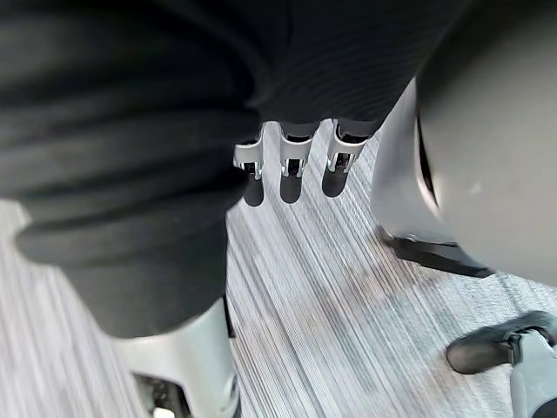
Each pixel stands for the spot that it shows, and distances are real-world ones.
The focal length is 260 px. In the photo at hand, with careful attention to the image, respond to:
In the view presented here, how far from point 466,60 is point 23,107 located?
0.147m

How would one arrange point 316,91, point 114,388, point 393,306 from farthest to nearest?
point 114,388 → point 393,306 → point 316,91

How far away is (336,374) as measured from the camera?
570 millimetres

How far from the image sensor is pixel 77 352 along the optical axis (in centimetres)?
76.7

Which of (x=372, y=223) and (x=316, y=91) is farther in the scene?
(x=372, y=223)

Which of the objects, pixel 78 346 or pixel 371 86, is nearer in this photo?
pixel 371 86

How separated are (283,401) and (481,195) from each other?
2.074 ft

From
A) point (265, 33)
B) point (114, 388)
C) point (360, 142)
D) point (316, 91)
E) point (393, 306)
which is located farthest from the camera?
point (114, 388)

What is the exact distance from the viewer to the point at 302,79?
0.070 meters

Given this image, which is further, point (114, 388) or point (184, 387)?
point (114, 388)

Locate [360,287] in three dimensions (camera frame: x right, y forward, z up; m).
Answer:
(0.194, 0.574, -0.148)

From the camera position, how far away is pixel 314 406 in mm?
577

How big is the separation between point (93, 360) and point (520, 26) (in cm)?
100.2

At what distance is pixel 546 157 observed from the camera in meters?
0.099

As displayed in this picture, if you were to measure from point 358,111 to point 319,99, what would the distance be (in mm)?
17

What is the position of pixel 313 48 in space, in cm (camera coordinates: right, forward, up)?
(1.0, 6.1, 4.0)

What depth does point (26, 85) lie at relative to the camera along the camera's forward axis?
3.6 centimetres

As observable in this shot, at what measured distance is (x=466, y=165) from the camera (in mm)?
128

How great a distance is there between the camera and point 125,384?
27.85 inches

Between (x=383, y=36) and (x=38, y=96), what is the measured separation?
2.66 inches

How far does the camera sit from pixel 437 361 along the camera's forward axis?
0.529 metres

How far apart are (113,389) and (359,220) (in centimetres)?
79.3

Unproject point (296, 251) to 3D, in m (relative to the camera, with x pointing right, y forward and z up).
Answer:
(0.056, 0.600, -0.071)
